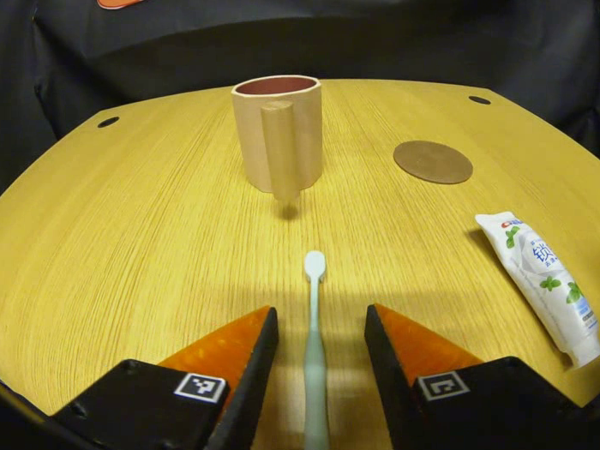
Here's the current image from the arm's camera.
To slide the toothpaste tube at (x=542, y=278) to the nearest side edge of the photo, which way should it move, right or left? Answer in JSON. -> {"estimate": "right"}
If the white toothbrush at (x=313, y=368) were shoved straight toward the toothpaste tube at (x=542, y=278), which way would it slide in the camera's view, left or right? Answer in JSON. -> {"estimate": "right"}
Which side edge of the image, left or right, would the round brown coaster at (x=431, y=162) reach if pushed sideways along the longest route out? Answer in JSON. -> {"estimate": "left"}
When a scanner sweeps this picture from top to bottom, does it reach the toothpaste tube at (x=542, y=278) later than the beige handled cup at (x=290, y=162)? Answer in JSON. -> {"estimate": "yes"}
